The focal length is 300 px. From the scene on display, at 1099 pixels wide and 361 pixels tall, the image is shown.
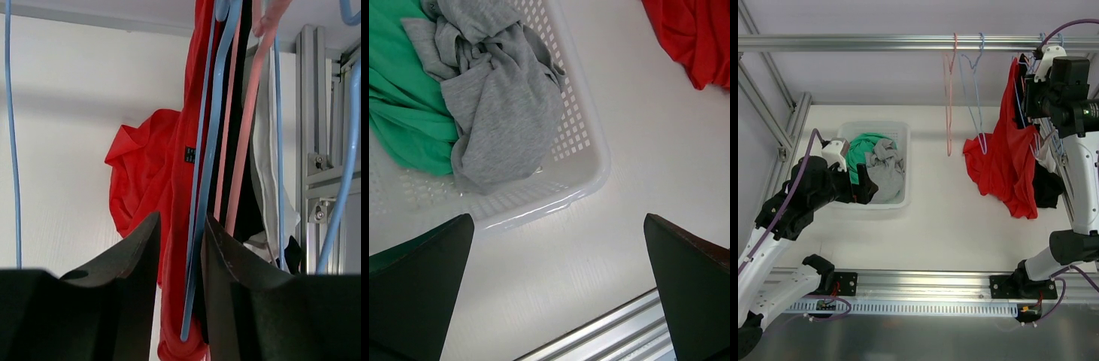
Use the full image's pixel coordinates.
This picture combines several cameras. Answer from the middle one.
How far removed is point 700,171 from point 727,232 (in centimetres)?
11.1

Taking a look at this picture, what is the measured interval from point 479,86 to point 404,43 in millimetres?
88

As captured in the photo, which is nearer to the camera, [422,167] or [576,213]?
[422,167]

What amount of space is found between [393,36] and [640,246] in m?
0.392

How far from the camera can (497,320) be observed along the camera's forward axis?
36.2cm

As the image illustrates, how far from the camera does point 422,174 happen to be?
0.356m

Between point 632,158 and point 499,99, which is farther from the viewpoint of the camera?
point 632,158

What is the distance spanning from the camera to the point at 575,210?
407mm

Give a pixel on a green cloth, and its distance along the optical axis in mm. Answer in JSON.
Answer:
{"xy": [379, 83], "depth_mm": 286}

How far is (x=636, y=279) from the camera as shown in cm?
41.7

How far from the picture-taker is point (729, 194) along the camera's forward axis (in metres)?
0.482

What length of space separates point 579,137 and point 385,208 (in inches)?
8.99

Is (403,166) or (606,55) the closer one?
(403,166)

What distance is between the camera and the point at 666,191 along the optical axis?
44.9 centimetres

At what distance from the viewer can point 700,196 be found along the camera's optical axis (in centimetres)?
46.6

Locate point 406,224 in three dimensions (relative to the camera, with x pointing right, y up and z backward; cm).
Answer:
(-16.5, -5.1, -34.4)

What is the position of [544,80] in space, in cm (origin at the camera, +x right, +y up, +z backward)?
(-0.5, 9.9, -29.6)

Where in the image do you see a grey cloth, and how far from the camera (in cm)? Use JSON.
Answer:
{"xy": [499, 97], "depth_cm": 28.4}

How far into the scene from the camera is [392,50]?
0.289m
